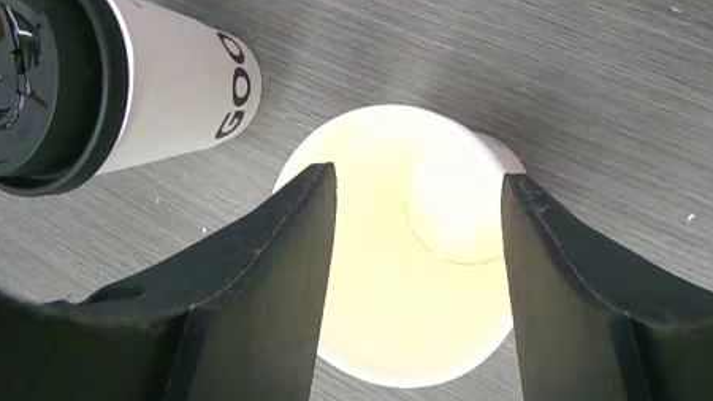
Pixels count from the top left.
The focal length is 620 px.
**Question:** Question for the scene: gripper goes 2 cm ahead in its facing direction — is the cup seen at (64, 80) still beyond it?
**Answer:** yes

**Question:** Where is the cup seen at (64, 80) left-right relative to the gripper fingers, and how far? In cm, please. Just the number. Count right as positive.
**Answer:** -12

**Question:** Measure how far the lid seen at (24, 57) is from the gripper's fingertips. In cm, please. Just the number.
**Answer:** 16

